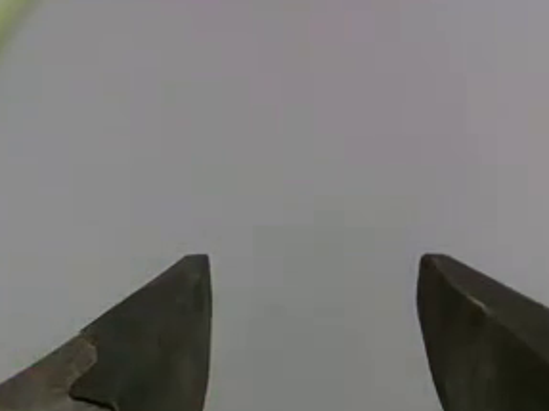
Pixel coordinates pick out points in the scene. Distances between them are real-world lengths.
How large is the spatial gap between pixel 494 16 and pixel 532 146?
0.055m

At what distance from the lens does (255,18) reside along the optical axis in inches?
9.02

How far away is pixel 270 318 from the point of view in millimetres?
214

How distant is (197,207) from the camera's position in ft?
0.705

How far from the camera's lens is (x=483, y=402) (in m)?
0.084

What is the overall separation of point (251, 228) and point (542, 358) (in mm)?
153

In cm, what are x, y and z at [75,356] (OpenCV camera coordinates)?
(-2.2, 1.7, 6.9)

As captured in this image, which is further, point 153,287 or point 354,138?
point 354,138

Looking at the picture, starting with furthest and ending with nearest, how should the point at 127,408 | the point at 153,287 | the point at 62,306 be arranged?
the point at 62,306 → the point at 153,287 → the point at 127,408

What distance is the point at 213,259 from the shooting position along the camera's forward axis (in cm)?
21.3

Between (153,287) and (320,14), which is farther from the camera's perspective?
(320,14)

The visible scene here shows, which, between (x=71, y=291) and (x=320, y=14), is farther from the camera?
(x=320, y=14)

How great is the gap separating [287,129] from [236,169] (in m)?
0.024

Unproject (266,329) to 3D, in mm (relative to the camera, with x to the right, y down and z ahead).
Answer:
(-3, 42, 213)

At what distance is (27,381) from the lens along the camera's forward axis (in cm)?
6.4

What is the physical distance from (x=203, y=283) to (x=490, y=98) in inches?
7.24

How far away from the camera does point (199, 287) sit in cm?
9.2

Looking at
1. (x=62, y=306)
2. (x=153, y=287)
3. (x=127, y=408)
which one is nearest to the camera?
(x=127, y=408)

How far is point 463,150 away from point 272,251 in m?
0.084

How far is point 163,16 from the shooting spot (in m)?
0.223

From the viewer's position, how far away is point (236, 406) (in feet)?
0.680

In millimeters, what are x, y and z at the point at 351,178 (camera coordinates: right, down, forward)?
(28, -10, 227)

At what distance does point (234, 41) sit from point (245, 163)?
0.152ft
